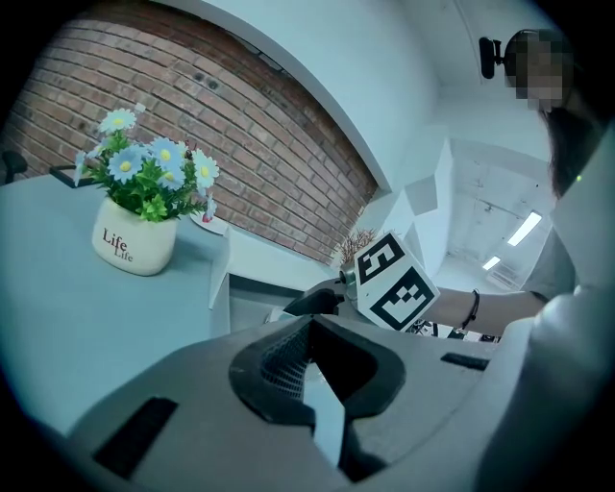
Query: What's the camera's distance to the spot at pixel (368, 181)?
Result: 0.908 meters
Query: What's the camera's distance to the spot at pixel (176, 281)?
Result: 0.169 meters
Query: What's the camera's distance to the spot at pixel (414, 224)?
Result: 1.230 meters
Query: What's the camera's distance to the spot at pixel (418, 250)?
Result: 1.771 meters
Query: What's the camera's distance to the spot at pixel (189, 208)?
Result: 0.163 meters
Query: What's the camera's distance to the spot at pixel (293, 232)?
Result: 0.770 meters
